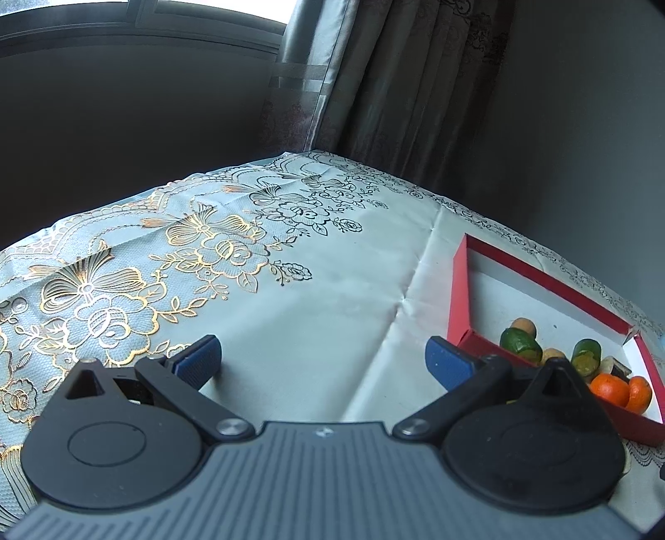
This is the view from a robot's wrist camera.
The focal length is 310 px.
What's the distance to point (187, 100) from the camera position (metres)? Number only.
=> 0.566
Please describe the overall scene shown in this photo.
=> A gripper with dark fingers extends over a table covered by a pale cloth with gold floral patterns. To the right is a red-edged box with a white interior holding orange and green fruit-like items. A window and a curtain are visible in the background of the dimly lit room.
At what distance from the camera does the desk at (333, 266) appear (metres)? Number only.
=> 0.255
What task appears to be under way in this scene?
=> Possibly picking or placing fruit-like items.
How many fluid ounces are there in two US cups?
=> There are 16 US fluid ounces in two US cups.
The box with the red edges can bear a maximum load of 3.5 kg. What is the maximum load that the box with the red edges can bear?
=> The box with the red edges can bear a maximum load of 3.5 kg.
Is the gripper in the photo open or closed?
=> It is open.
